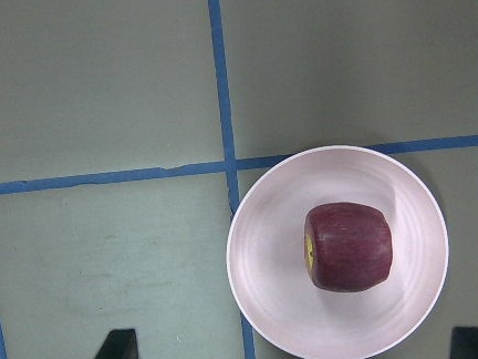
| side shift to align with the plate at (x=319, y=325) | Right 0.042 m. |
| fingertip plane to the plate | 0.313 m. |
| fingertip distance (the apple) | 0.256 m. |
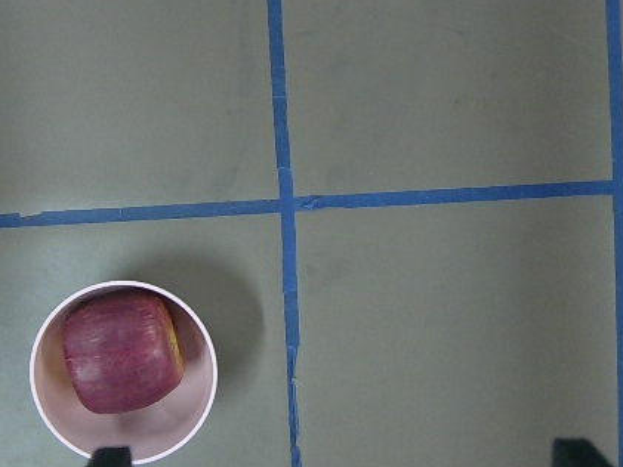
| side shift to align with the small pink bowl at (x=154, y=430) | Left 0.105 m. |
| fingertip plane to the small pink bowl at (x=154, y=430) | 0.295 m. |
